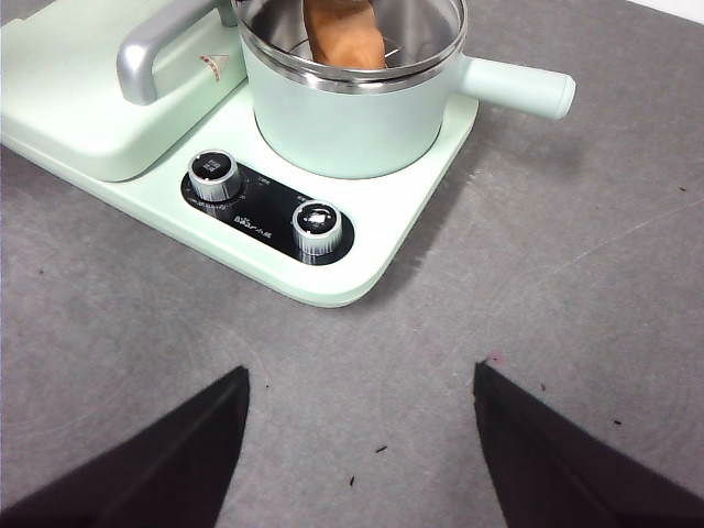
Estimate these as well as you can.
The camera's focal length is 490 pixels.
If you index the photo as a matrix with rows counted from the top, does the steamer sit in an earlier row than the potato?
(1) yes
(2) no

(2) no

If a level laser beam moves upward across the image from its bottom, which of the potato or the steamer does it cross first?
(1) the potato
(2) the steamer

(2) the steamer

